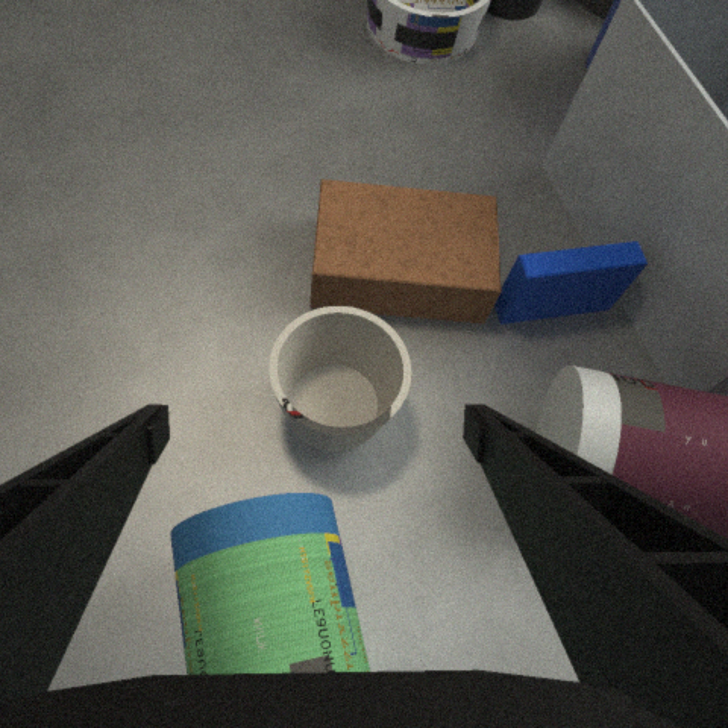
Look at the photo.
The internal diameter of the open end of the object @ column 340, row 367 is 5 centimetres.
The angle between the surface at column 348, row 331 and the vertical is 9°.
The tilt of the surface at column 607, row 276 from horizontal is 90°.
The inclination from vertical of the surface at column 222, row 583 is 64°.
